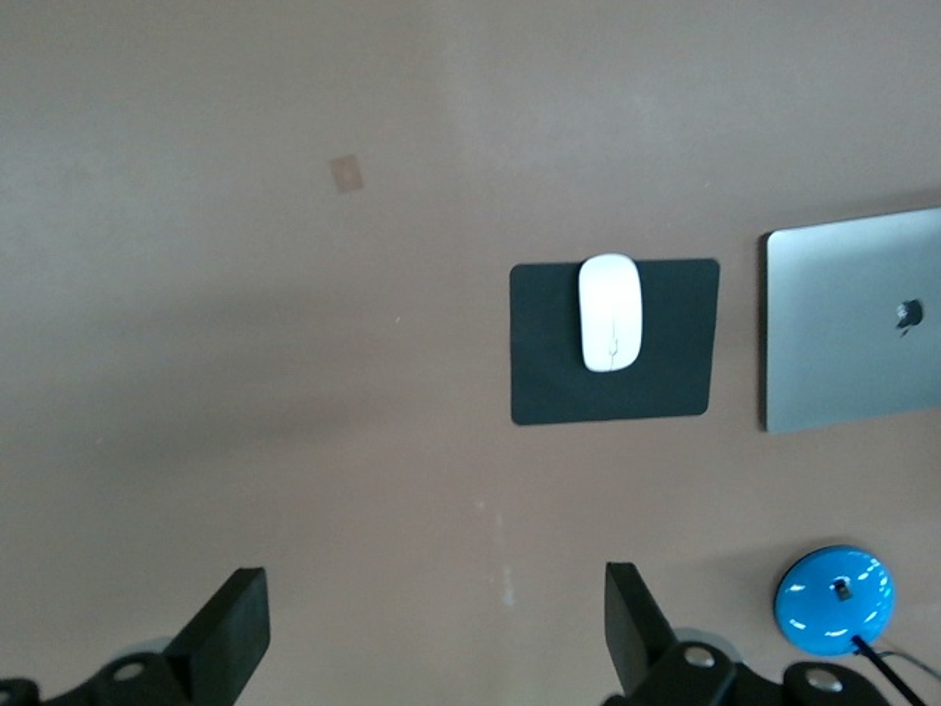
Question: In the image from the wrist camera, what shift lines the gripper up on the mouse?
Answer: Right: 0.134 metres / up: 0.105 metres

